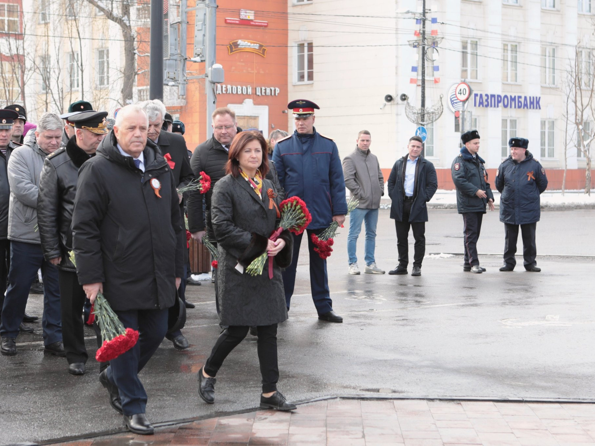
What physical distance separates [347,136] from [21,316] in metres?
34.1

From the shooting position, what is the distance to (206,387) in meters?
5.88

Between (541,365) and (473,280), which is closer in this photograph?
(541,365)

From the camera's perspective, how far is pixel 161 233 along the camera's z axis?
5.37 metres

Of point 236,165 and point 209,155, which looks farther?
point 209,155

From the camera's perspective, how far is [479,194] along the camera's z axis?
13.3 m

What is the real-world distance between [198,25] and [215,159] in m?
8.69

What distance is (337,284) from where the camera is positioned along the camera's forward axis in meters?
12.1

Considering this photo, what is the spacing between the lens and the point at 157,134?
7896 millimetres

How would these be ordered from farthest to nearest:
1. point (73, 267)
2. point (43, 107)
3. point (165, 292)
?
point (43, 107) → point (73, 267) → point (165, 292)

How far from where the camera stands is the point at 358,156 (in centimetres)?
1349

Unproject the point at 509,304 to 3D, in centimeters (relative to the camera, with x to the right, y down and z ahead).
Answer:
(238, 91, 1016)

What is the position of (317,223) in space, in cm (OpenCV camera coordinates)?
(20, 0, 893)

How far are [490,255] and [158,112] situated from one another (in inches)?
372

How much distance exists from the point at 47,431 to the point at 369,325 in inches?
163

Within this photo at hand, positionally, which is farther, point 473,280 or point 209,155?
point 473,280

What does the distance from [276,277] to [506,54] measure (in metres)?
39.1

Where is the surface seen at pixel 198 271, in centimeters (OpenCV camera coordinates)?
(-136, 66, 1232)

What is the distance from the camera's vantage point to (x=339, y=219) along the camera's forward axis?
8.97 meters

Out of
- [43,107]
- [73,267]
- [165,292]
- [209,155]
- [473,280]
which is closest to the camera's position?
[165,292]

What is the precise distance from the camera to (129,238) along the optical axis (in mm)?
5247

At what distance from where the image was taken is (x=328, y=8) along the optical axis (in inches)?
1619

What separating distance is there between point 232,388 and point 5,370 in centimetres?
190
